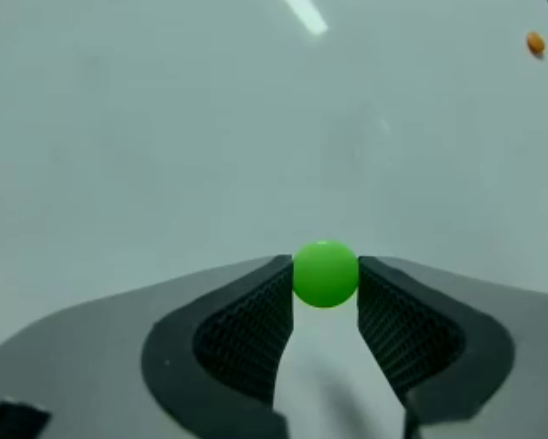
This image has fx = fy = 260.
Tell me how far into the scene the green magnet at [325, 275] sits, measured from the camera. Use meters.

0.110

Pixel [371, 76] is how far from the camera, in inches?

7.1

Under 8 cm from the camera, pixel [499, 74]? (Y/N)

N

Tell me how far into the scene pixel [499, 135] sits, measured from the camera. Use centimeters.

17.4

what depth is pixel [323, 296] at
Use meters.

0.112

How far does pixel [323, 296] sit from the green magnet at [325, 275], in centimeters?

0.9

